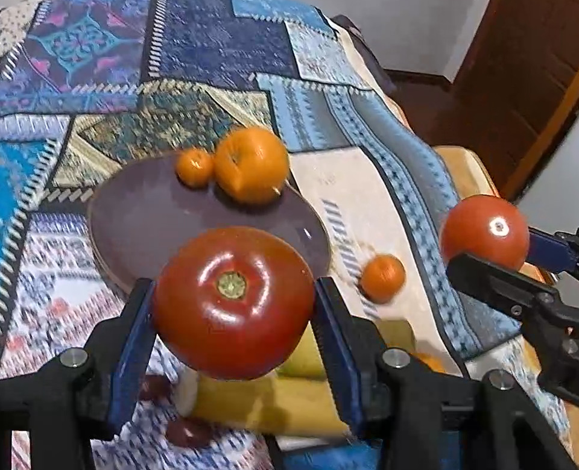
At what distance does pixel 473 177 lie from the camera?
0.395 m

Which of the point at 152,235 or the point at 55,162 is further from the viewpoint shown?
the point at 55,162

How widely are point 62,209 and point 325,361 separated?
25.2 cm

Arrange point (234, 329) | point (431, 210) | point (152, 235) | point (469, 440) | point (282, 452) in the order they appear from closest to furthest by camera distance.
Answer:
point (469, 440), point (234, 329), point (282, 452), point (152, 235), point (431, 210)

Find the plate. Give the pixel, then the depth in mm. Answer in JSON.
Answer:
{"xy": [140, 220], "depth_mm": 275}

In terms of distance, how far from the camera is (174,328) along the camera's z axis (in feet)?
0.307

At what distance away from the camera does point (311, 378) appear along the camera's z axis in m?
0.220

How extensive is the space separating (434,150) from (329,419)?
329 millimetres

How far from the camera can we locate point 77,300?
0.222 m

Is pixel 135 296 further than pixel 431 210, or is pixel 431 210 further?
pixel 431 210

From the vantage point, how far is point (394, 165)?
38.8 cm

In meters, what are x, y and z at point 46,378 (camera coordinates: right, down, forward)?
(-0.050, 0.032, 0.062)

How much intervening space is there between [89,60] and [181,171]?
23.6cm

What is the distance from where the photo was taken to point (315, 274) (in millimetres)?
282

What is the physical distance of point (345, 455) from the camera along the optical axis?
0.204 metres

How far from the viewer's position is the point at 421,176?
1.242 ft

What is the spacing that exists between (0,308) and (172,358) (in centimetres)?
12.7

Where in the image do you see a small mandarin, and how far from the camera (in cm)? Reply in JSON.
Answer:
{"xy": [194, 169], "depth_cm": 31.4}

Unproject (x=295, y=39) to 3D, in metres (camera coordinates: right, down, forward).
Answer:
(0.017, -0.301, 0.520)
